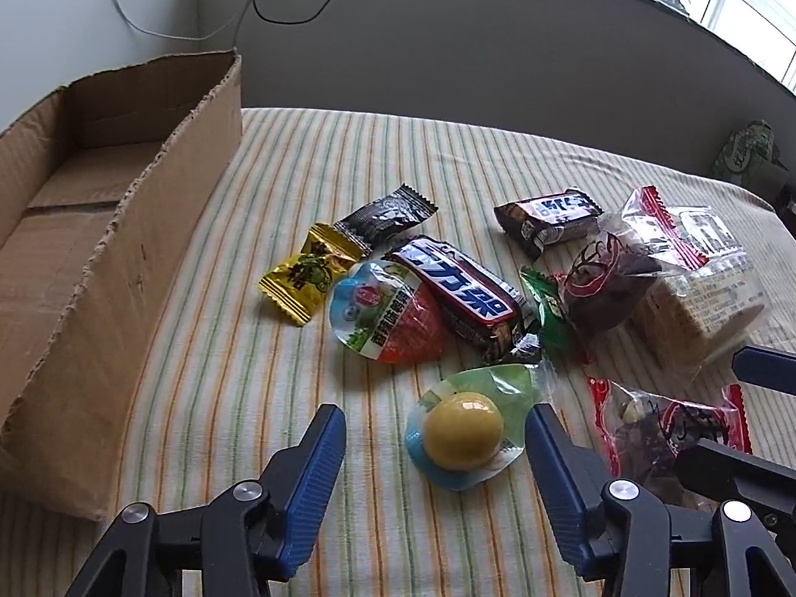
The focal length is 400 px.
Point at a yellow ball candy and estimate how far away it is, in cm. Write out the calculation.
Position in the image: (463, 430)
Edge pixels: (422, 431), (503, 431)
Apparent size = 503 − 422 = 81 px
True size ≈ 2.6 cm
Distance from the camera = focal length × true size / apparent size = 400 × 2.6 / 81 = 12.8 cm
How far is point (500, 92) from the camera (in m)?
0.630
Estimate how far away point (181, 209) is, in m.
0.150
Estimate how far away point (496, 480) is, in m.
0.130
